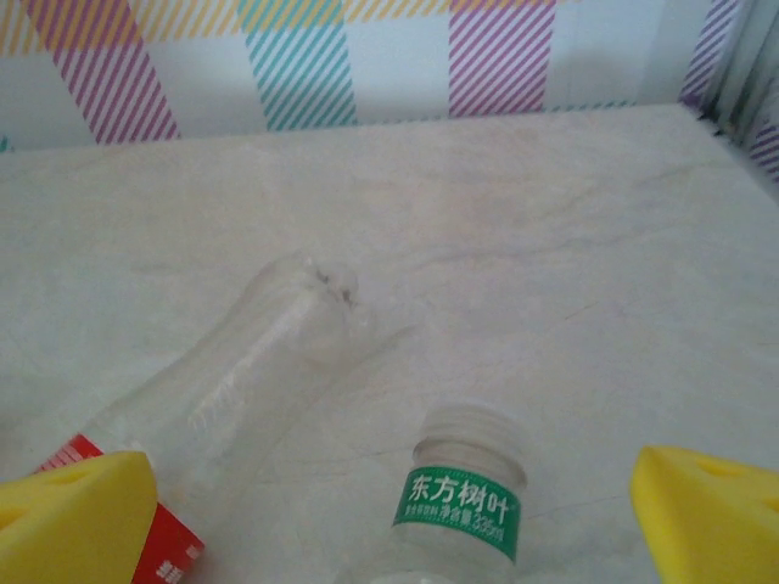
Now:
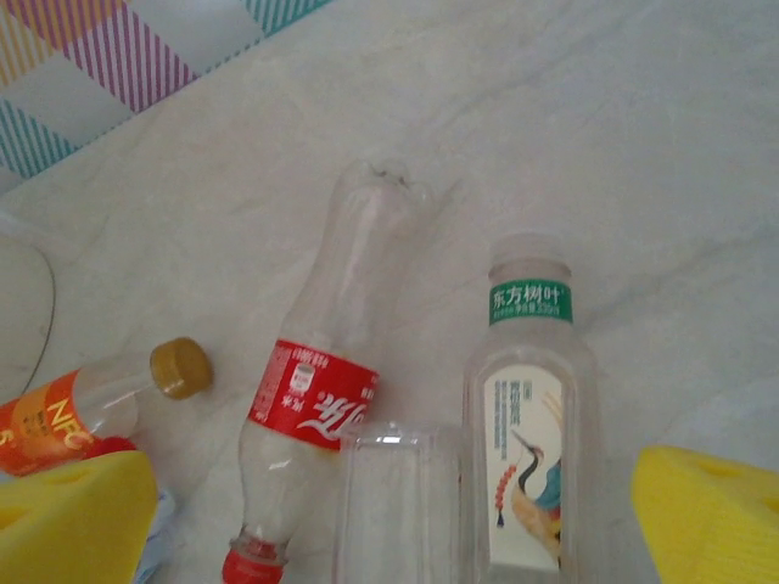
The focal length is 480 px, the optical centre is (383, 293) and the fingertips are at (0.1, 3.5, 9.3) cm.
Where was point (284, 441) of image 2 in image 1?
out of view
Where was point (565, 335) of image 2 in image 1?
[499, 576]
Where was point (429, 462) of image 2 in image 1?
out of view
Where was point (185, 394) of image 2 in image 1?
out of view
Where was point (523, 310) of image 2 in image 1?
[453, 518]
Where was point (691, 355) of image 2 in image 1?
out of view
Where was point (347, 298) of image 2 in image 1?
[211, 413]
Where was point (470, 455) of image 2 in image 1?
out of view
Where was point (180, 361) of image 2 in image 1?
out of view
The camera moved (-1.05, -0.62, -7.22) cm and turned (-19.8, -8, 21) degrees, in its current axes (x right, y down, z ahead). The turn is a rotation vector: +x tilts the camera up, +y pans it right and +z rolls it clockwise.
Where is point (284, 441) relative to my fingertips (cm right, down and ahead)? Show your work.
Same point in image 1: out of view, so can't triangulate
Estimated depth ~ 23.6 cm
Right of the camera = (x - centre x) * depth / focal length = (284 - 383) * 23.6 / 480 = -4.9 cm
Down from the camera = (y - centre y) * depth / focal length = (441 - 293) * 23.6 / 480 = 7.3 cm
From the fingertips = (right, down, depth) - fingertips = (-4.9, 7.3, 23.6) - (0.1, 3.5, 9.3) = (-5.0, 3.8, 14.3) cm
If I closed now, would that point be between the fingertips? no
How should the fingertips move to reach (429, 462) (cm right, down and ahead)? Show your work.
Same point in image 1: out of view, so can't triangulate
Estimated depth ~ 21.2 cm
Right of the camera = (x - centre x) * depth / focal length = (429 - 383) * 21.2 / 480 = 2.0 cm
Down from the camera = (y - centre y) * depth / focal length = (462 - 293) * 21.2 / 480 = 7.5 cm
From the fingertips = (right, down, depth) - fingertips = (2.0, 7.5, 21.2) - (0.1, 3.5, 9.3) = (1.9, 4.0, 11.9) cm
If I closed now, would that point be between the fingertips? no
